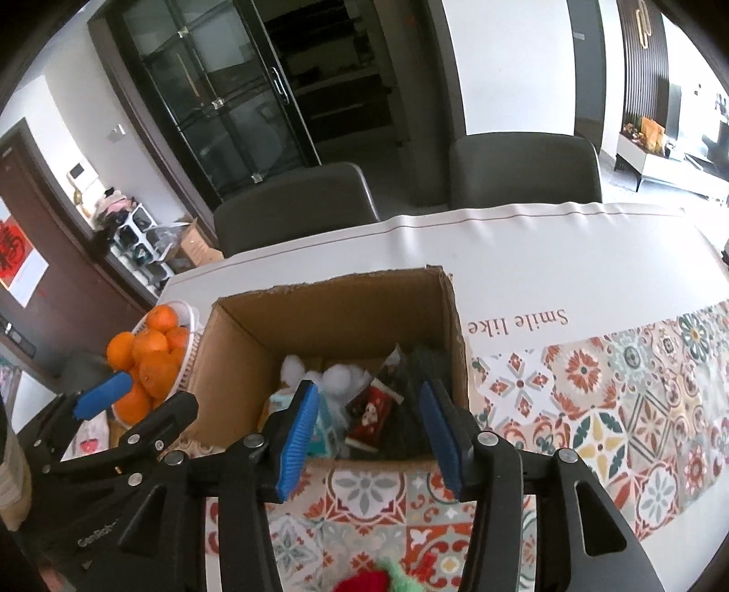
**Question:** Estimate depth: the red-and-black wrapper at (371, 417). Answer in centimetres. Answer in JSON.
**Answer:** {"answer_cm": 25}

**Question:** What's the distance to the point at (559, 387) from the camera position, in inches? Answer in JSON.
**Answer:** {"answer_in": 11}

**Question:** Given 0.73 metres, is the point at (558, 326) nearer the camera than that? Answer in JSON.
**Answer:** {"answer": true}

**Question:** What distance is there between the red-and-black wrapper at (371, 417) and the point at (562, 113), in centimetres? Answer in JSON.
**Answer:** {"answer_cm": 151}

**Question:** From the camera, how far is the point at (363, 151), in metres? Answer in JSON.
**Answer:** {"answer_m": 2.36}

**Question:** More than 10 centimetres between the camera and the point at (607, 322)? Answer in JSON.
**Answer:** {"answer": true}

